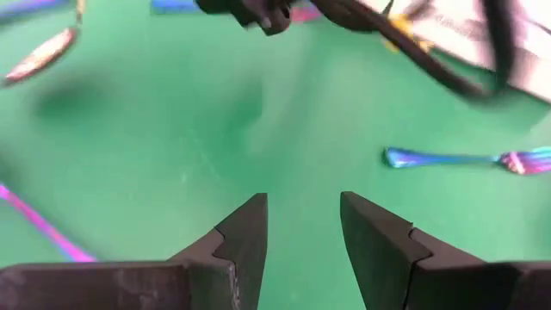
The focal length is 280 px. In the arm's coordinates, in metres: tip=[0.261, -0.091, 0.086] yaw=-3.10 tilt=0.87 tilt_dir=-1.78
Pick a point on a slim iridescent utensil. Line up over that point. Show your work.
Slim iridescent utensil: pixel (529, 162)
Going straight down, the gripper lands at: (254, 250)
Error right in the picture ≈ 0.283 m
Error up in the picture ≈ 0.095 m
Picture right, in the arm's axes = (cos(yaw), sin(yaw)) = (cos(-3.10), sin(-3.10)) = (-0.999, -0.042)
Picture up, in the arm's axes = (-sin(yaw), cos(yaw)) = (0.042, -0.999)
Move = error right × picture right + error up × picture up = 0.283 × (-0.999, -0.042) + 0.095 × (0.042, -0.999) = (-0.279, -0.107) m
Target = tip + move = (0.261, -0.091) + (-0.279, -0.107) = (-0.018, -0.198) m
Length of the move = √((-0.279)² + (-0.107)²) = 0.299 m
Already lined up (within 0.02 m)? 0.299 ≥ 0.02, so no
